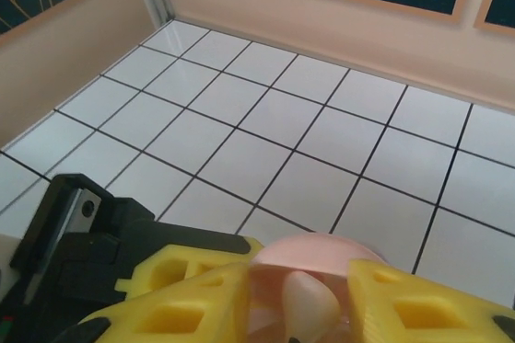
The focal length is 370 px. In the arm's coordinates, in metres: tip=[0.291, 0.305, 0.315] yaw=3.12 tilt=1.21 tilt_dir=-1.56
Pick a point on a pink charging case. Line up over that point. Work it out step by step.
Pink charging case: pixel (305, 254)
Going straight down, the gripper lands at: (298, 280)
Gap right in the image ≈ 0.002 m
Gap up in the image ≈ 0.005 m
Image right, in the arm's axes = (cos(yaw), sin(yaw)) = (cos(3.12), sin(3.12)) = (-1.000, 0.022)
Image up, in the arm's axes = (-sin(yaw), cos(yaw)) = (-0.022, -1.000)
Move = gap right × image right + gap up × image up = 0.002 × (-1.000, 0.022) + 0.005 × (-0.022, -1.000) = (-0.002, -0.005) m
Goal = tip + move = (0.291, 0.305) + (-0.002, -0.005) = (0.289, 0.300) m
Length of the move = √((-0.002)² + (-0.005)²) = 0.005 m
Already lined up (within 0.02 m)? 0.005 < 0.02, so yes
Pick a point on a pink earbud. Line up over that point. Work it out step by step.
Pink earbud: pixel (306, 314)
Going straight down, the gripper lands at: (298, 280)
Gap right in the image ≈ 0.001 m
Gap up in the image ≈ -0.008 m
Image right, in the arm's axes = (cos(yaw), sin(yaw)) = (cos(3.12), sin(3.12)) = (-1.000, 0.022)
Image up, in the arm's axes = (-sin(yaw), cos(yaw)) = (-0.022, -1.000)
Move = gap right × image right + gap up × image up = 0.001 × (-1.000, 0.022) + (-0.008) × (-0.022, -1.000) = (-0.001, 0.008) m
Goal = tip + move = (0.291, 0.305) + (-0.001, 0.008) = (0.290, 0.313) m
Length of the move = √((-0.001)² + 0.008²) = 0.008 m
Already lined up (within 0.02 m)? 0.008 < 0.02, so yes
